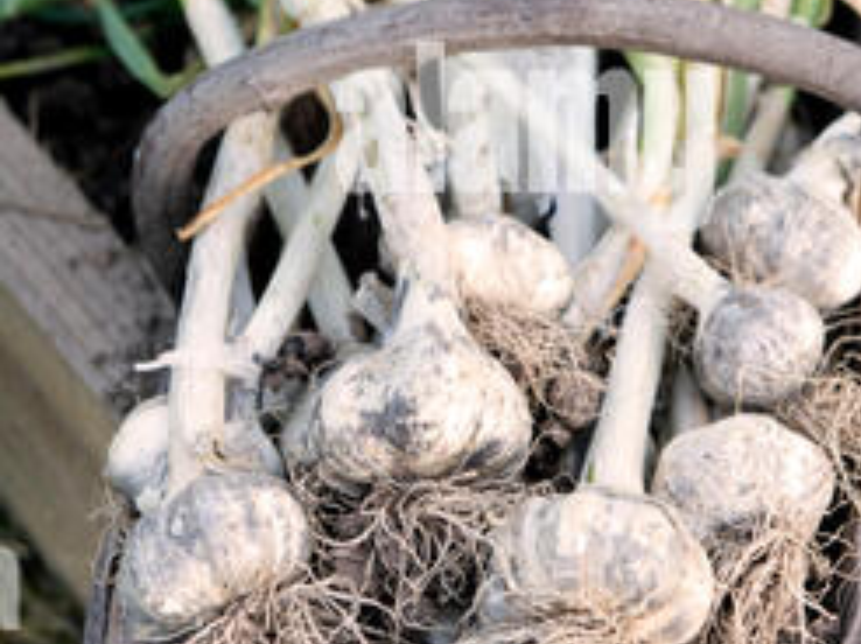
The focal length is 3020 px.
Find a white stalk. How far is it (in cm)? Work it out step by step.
Position in the image: (652, 309)
Opposite edges: (607, 488), (715, 71)
Size in pixels = sqrt((715 - 607)**2 + (488 - 71)**2) = 431 px
True size ~ 12.8 cm
Depth = focal length * true size / size in pixels = 3020 * 12.8 / 431 = 89.7 cm
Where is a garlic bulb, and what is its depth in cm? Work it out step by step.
Position in the image: (600, 565)
Opposite edges: (495, 547), (712, 586)
Size in pixels = sqrt((712 - 495)**2 + (586 - 547)**2) = 220 px
True size ~ 6.0 cm
Depth = focal length * true size / size in pixels = 3020 * 6.0 / 220 = 82.4 cm
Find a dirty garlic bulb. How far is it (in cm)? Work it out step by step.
Position in the image: (414, 404)
Opposite edges: (285, 442), (512, 379)
Size in pixels = sqrt((512 - 285)**2 + (442 - 379)**2) = 236 px
True size ~ 6.7 cm
Depth = focal length * true size / size in pixels = 3020 * 6.7 / 236 = 85.7 cm
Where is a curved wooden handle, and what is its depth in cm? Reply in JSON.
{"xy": [561, 26], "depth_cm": 86.9}
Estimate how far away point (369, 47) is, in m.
0.877
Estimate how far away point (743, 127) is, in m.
1.016
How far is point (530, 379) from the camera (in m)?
0.893
